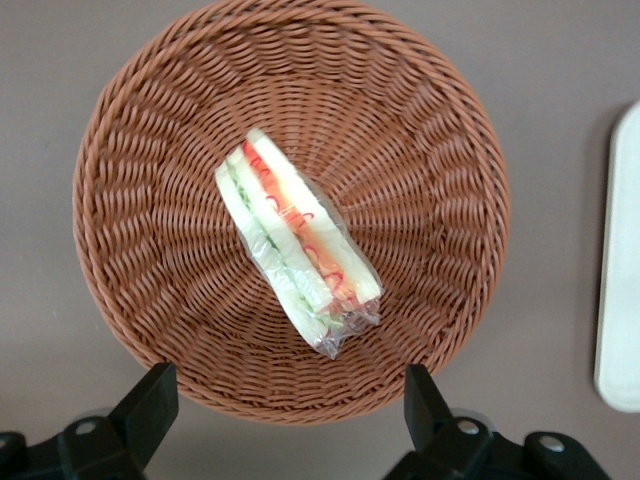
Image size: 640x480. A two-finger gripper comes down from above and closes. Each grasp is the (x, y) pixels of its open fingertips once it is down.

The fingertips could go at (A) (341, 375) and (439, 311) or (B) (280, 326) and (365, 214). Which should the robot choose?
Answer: B

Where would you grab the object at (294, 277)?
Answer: [[262, 301], [357, 217]]

